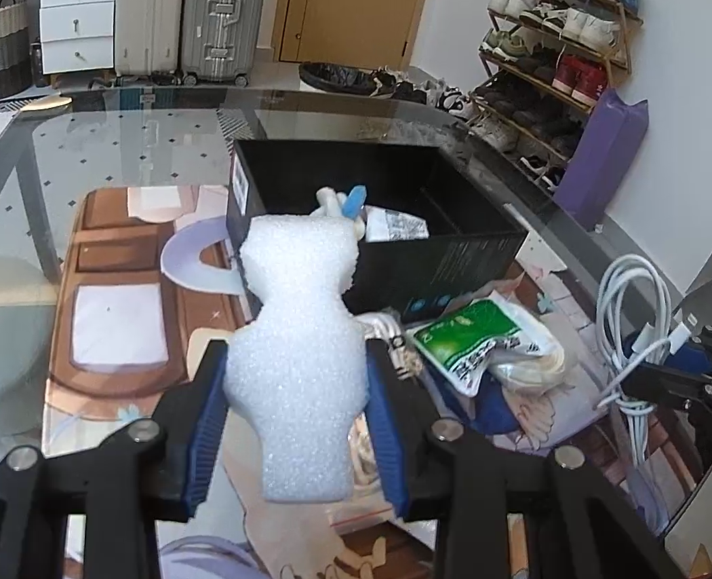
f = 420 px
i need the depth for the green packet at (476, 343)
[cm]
It's about 25.0 cm away.
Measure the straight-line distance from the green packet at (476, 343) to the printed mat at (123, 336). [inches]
Around 8.3 in.
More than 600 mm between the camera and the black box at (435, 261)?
No
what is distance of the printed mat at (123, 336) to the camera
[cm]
It's about 21.2 cm away.
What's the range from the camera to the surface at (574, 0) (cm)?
Estimated at 119.2 cm.
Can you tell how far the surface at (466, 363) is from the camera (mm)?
Its depth is about 240 mm.
